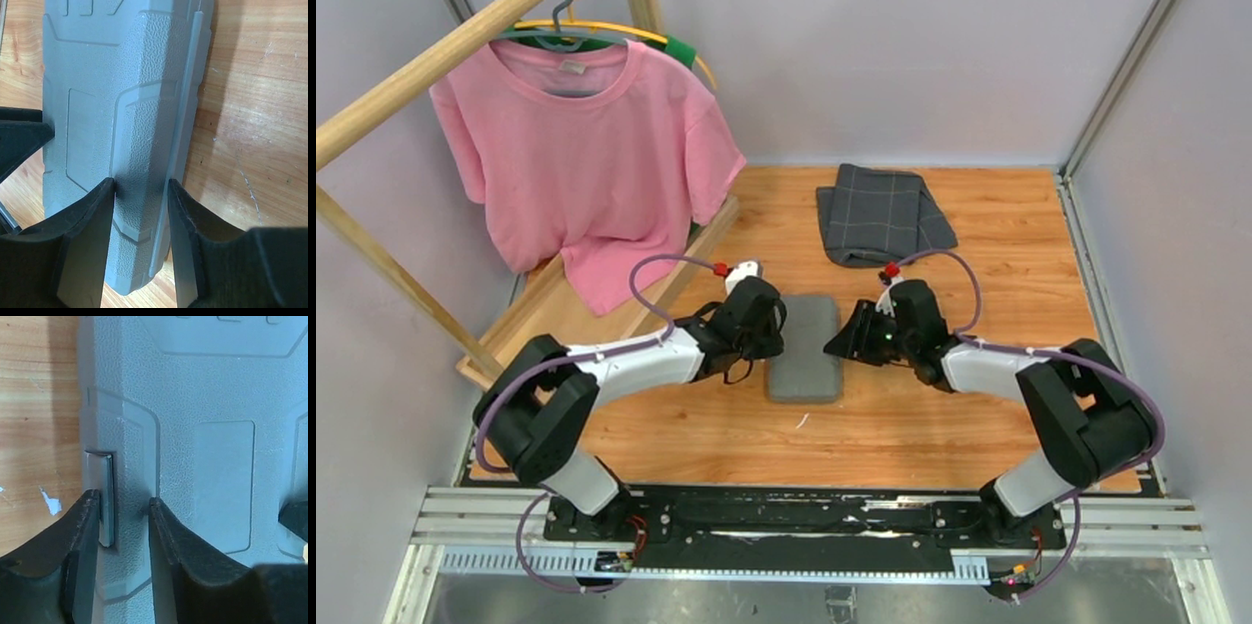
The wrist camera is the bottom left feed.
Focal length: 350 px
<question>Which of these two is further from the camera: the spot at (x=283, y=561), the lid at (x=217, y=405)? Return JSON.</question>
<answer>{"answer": "spot at (x=283, y=561)"}</answer>
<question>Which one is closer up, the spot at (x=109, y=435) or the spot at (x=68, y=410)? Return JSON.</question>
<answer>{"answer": "spot at (x=109, y=435)"}</answer>
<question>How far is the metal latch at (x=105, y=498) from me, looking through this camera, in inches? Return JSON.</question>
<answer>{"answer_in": 5.6}</answer>
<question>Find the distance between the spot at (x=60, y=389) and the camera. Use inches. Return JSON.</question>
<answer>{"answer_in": 6.7}</answer>
